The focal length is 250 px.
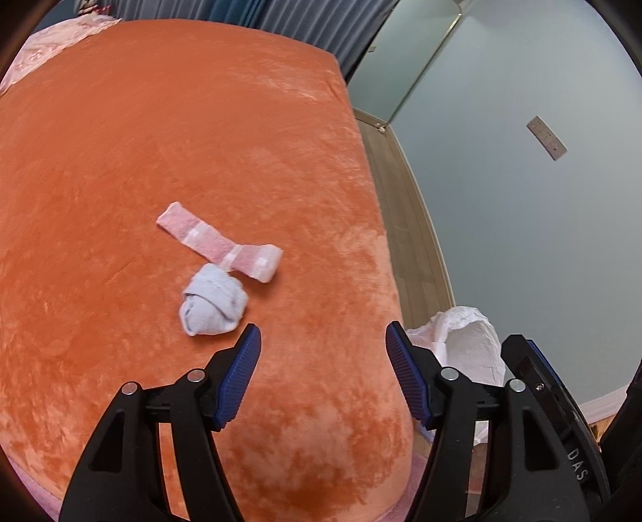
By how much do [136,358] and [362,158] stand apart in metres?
0.559

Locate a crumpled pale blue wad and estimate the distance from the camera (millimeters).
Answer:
(213,301), 211 millimeters

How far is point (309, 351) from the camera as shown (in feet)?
0.872

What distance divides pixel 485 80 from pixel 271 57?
1.258 m

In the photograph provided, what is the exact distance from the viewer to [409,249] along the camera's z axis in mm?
1249

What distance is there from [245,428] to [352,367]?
0.144m

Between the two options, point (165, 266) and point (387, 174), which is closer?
point (165, 266)

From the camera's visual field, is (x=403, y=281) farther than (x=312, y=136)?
Yes

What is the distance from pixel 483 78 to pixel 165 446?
1907mm

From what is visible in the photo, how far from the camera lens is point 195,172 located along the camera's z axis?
0.313 meters

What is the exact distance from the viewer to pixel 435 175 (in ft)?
4.442

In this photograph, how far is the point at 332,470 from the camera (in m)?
0.203

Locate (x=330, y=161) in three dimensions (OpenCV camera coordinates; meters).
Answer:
(0.018, -0.193, 0.454)

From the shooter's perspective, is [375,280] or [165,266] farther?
[375,280]

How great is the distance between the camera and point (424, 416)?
6.3 cm

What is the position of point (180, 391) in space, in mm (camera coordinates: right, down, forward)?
(-47, 43, 64)

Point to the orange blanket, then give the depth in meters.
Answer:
(181,161), 0.310 meters

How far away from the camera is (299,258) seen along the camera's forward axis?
1.052 ft

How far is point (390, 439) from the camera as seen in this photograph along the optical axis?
0.811ft
